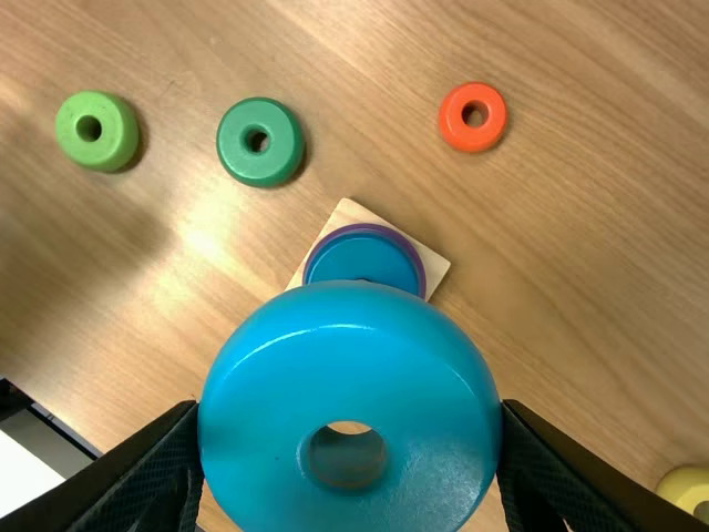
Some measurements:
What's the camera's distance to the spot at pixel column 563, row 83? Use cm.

28.2 cm.

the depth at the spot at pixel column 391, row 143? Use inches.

The camera is 11.5 in from the spot at pixel column 391, row 143.

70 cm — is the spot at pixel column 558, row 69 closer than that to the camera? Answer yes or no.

yes

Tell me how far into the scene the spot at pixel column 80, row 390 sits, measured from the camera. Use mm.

Somewhere near 324 mm.

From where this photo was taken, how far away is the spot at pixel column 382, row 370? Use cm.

7.4 cm from the camera.

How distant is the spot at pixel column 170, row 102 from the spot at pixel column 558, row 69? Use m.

Just about 0.264 m.

